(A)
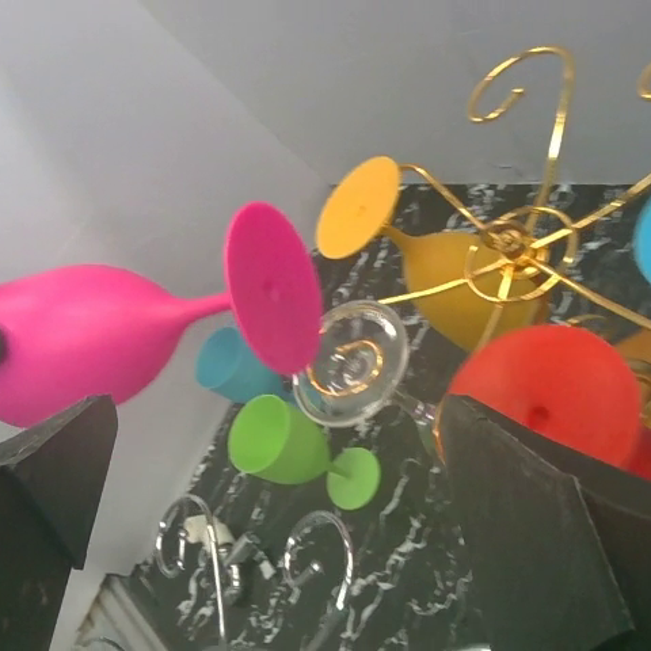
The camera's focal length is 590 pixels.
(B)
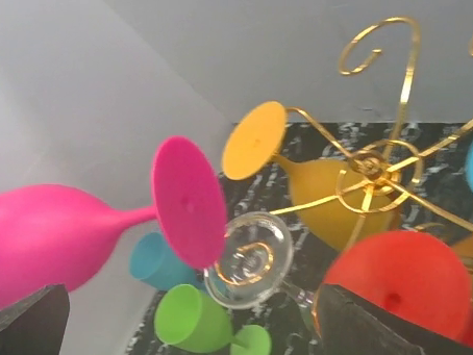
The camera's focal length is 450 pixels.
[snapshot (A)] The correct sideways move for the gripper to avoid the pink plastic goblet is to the right.
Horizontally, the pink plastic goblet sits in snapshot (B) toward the left.
